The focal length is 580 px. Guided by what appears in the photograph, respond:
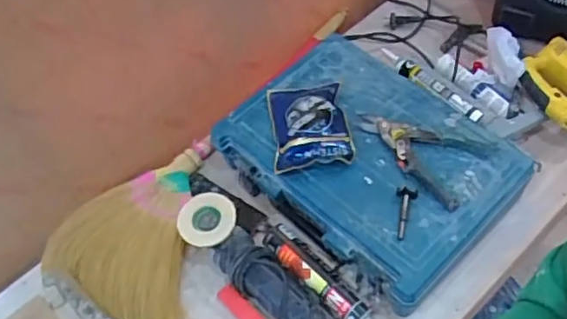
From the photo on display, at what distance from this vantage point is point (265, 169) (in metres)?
1.046

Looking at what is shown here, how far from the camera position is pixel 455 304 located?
0.930 meters

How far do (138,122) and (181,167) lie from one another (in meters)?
0.114

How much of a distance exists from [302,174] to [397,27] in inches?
21.38

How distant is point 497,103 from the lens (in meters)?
1.114

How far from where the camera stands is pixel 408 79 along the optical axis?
1.130 metres

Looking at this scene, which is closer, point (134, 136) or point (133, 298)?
point (133, 298)

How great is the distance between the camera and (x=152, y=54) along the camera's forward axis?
3.621 ft

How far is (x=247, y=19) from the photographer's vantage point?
1.209 meters

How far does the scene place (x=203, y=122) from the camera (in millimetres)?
1228

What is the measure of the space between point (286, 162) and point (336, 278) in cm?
21.2

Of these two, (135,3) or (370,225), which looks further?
(135,3)

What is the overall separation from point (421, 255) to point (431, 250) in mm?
19

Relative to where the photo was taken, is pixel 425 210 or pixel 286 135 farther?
pixel 286 135

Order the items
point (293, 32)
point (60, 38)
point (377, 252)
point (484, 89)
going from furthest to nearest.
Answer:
point (293, 32) > point (484, 89) > point (60, 38) > point (377, 252)

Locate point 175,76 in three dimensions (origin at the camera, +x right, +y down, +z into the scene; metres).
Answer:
(-0.204, -0.158, 1.158)

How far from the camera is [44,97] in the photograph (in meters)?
1.003

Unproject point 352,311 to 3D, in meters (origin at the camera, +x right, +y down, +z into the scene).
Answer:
(0.111, 0.244, 0.919)

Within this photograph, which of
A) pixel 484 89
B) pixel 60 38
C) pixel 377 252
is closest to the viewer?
pixel 377 252

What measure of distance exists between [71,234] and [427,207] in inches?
25.40

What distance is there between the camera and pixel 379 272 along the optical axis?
895 millimetres

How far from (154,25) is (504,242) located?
72.8cm

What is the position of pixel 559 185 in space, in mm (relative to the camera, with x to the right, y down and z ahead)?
(520, 48, 1049)
